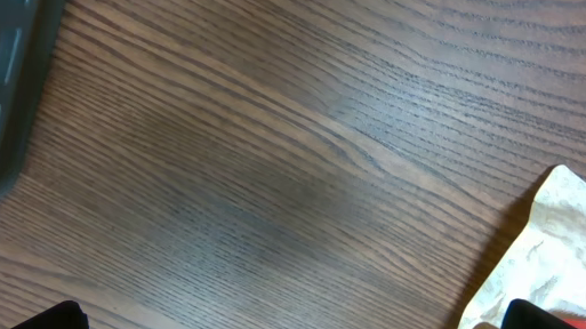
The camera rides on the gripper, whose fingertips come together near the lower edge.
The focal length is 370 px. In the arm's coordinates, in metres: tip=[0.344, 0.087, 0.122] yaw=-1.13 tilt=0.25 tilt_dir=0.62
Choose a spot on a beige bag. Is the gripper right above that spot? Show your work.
Beige bag: at (570, 269)
Spot straight below the gripper: (290, 204)
Gap right in the picture ≈ 0.145 m
Gap up in the picture ≈ -0.024 m
Picture right, in the arm's axes = (cos(yaw), sin(yaw)) = (cos(-1.13), sin(-1.13)) = (0.427, -0.904)
Picture up, in the arm's axes = (-sin(yaw), cos(yaw)) = (0.904, 0.427)
Move = gap right * picture right + gap up * picture up = 0.145 * (0.427, -0.904) + (-0.024) * (0.904, 0.427) = (0.040, -0.141) m
New position = tip + move = (0.344, 0.087) + (0.040, -0.141) = (0.384, -0.054) m
Length of the move = sqrt(0.040^2 + (-0.141)^2) = 0.147 m
Lined up (within 0.02 m)? 0.147 >= 0.02, so no
